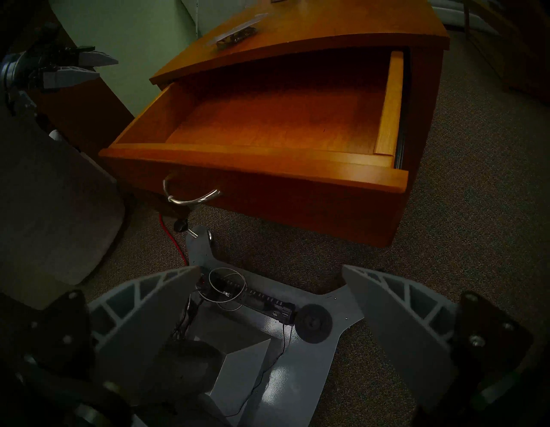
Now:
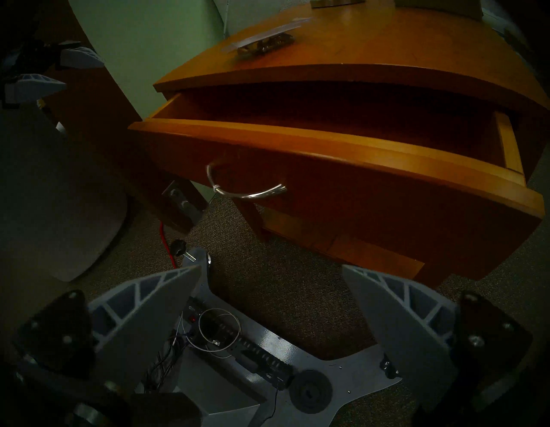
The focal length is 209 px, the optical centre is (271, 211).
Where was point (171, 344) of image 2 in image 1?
[186, 309]
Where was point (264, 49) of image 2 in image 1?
[236, 40]
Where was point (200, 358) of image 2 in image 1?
[214, 311]
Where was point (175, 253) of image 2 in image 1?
[179, 230]
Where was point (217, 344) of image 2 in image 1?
[228, 294]
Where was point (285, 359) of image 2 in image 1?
[287, 299]
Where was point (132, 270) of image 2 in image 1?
[138, 260]
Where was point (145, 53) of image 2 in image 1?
[129, 57]
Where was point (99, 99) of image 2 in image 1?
[95, 101]
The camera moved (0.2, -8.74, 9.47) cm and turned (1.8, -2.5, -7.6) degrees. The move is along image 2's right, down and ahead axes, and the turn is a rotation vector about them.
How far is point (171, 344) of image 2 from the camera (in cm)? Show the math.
Same point in image 1: (186, 309)
Lens distortion: too large to triangulate
Depth: about 55.4 cm
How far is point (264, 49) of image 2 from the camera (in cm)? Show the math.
Same point in image 1: (236, 40)
Lens distortion: too large to triangulate
Depth: about 25.0 cm
